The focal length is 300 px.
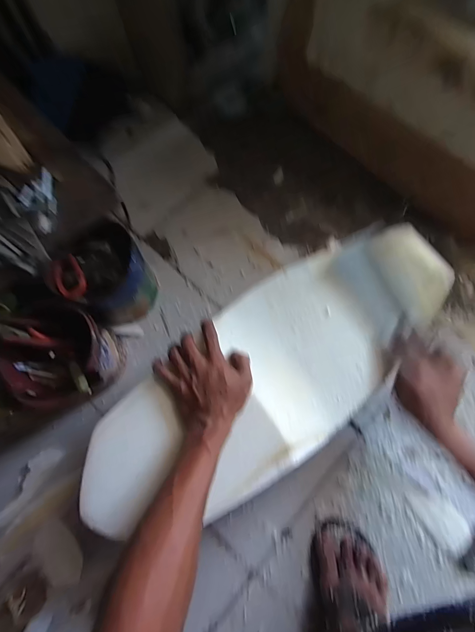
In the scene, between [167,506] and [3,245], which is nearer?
[167,506]

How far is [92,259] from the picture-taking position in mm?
486

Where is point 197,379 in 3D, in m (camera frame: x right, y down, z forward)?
(-0.056, 0.090, 0.420)

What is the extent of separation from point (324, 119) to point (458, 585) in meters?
0.942

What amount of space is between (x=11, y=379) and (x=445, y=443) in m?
0.629

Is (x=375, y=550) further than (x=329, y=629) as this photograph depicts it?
Yes

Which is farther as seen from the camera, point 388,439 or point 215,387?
point 388,439

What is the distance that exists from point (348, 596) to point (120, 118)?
40.70 inches

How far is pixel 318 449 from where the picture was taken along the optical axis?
451 mm

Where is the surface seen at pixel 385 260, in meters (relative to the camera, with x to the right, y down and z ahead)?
(0.240, -0.090, 0.480)

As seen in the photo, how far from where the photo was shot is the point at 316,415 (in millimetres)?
465

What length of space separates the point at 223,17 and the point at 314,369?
0.884 meters

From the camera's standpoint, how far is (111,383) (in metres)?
0.560

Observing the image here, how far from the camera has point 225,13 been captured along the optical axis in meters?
0.735

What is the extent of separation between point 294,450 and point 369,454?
20.3 cm

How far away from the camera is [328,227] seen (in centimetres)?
67.4

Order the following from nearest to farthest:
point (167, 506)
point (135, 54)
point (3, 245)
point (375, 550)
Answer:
point (167, 506), point (3, 245), point (375, 550), point (135, 54)

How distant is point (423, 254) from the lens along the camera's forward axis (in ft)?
1.615

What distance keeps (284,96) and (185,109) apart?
24.0cm

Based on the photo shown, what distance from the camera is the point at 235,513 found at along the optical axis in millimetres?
516

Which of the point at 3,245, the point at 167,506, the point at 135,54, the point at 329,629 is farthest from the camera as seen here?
the point at 135,54

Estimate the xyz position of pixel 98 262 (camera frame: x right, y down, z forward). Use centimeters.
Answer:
(-22.9, -8.9, 49.0)

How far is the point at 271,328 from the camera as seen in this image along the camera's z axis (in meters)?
0.492
